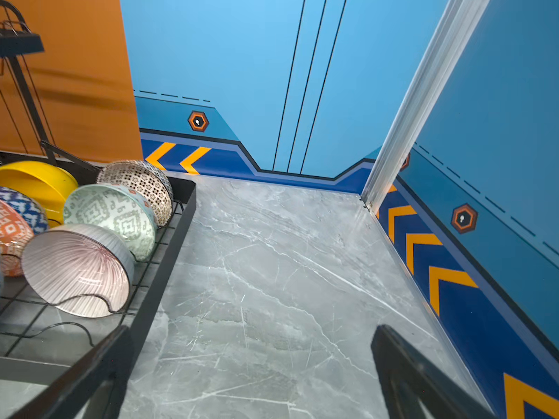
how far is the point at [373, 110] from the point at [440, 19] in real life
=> About 170 mm
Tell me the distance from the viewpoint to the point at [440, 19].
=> About 452 mm
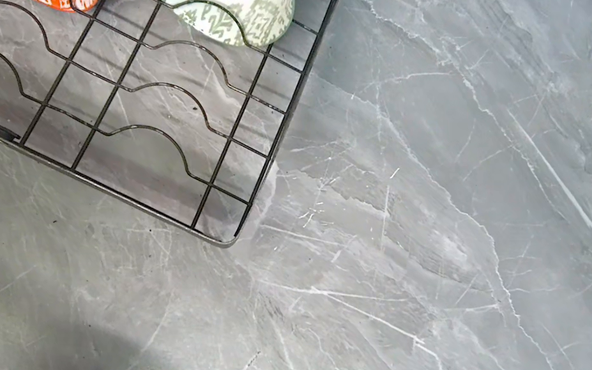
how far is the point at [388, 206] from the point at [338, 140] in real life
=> About 66 mm
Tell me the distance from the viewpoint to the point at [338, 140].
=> About 361 mm
